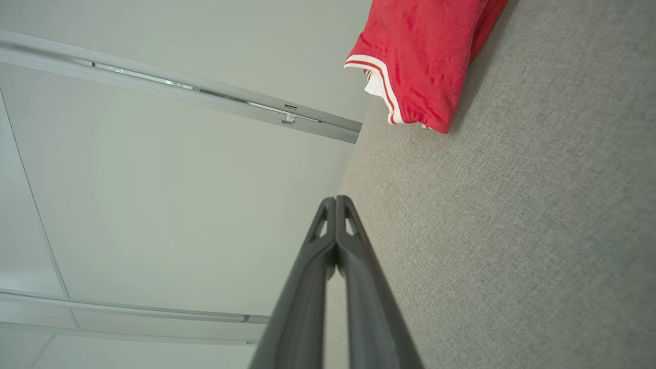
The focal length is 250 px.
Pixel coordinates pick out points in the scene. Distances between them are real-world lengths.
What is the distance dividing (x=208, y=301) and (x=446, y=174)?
1186 millimetres

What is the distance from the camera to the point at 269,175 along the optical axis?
815 millimetres

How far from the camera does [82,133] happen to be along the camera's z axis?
0.674 metres

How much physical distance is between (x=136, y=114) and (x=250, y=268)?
66.8cm

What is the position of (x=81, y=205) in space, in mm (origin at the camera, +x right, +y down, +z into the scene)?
(-796, 72, 777)

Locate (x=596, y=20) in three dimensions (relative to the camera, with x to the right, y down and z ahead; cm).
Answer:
(13.6, -8.3, 11.8)

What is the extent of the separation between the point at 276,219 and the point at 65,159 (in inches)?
25.64

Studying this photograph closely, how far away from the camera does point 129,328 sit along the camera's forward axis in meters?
1.083

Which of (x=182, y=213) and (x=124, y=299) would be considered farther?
(x=124, y=299)

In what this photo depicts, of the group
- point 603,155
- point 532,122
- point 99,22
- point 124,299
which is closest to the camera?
point 603,155

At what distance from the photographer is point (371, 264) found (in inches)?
2.71

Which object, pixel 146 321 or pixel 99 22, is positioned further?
pixel 146 321

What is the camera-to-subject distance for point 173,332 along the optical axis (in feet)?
3.712

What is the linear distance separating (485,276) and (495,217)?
3.7 centimetres

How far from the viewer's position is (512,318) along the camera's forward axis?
13.4 cm

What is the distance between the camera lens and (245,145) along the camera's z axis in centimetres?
75.6

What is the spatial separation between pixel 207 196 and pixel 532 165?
85.2cm

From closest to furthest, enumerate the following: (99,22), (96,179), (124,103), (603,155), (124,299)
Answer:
(603,155) < (99,22) < (124,103) < (96,179) < (124,299)

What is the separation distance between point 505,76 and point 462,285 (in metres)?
0.142

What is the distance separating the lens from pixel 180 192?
80.1 cm

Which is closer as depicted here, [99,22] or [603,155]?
[603,155]

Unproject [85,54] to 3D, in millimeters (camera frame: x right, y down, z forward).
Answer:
(-599, -317, 586)

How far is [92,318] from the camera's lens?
1.030 m
